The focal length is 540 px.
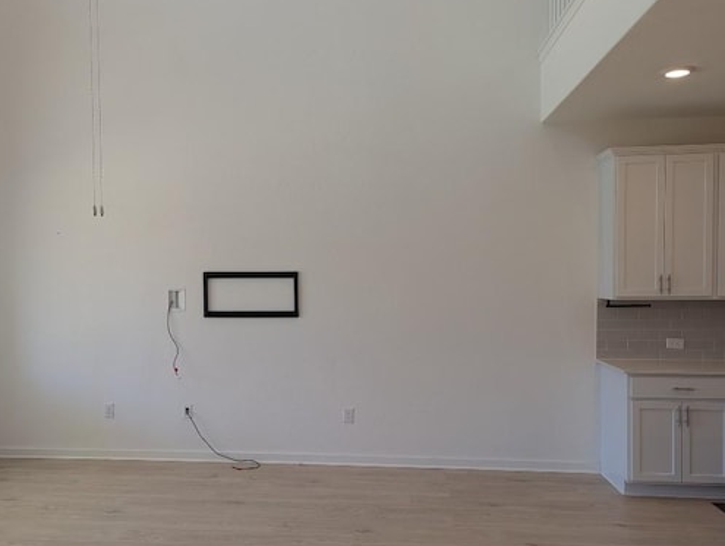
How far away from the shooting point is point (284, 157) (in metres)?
4.28

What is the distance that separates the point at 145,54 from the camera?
4.30 metres

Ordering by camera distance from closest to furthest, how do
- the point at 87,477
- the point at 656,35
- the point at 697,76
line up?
the point at 656,35 < the point at 697,76 < the point at 87,477

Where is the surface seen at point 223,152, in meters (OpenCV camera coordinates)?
(-1.13, -0.97, 4.29)

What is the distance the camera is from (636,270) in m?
3.90

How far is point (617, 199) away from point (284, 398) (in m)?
2.88

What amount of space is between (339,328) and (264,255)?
0.84 meters

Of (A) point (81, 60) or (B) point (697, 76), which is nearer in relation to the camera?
(B) point (697, 76)

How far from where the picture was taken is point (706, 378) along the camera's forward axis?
3.68 m

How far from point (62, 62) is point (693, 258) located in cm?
505

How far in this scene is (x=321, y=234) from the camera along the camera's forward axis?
168 inches

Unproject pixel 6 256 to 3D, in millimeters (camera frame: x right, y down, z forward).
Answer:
(-3006, -136, 4353)

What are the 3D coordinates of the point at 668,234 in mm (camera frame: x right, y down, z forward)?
(2106, -259, 3878)

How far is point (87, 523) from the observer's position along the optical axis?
313 centimetres

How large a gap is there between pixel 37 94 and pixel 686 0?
14.8 feet

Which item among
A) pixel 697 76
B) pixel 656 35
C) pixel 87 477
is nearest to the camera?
pixel 656 35

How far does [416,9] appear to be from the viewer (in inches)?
167

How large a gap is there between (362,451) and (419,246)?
169cm

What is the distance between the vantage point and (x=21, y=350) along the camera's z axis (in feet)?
14.3

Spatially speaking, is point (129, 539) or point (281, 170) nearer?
point (129, 539)

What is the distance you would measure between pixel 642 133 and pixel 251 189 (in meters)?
3.00

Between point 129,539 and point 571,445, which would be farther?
point 571,445

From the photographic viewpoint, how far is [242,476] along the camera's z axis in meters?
3.95
